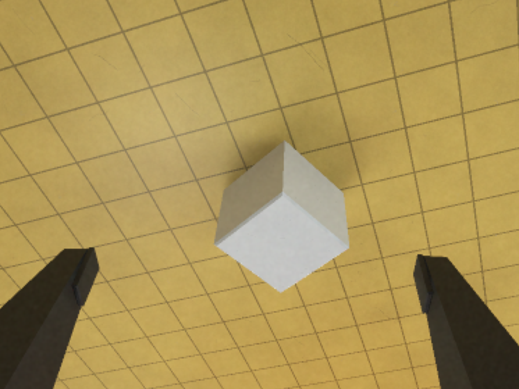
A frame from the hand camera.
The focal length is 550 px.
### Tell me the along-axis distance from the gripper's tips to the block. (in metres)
Roughly 0.054 m ahead of the tips.

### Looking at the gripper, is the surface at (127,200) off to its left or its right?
Going by the photo, left.

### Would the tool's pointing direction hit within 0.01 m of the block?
No

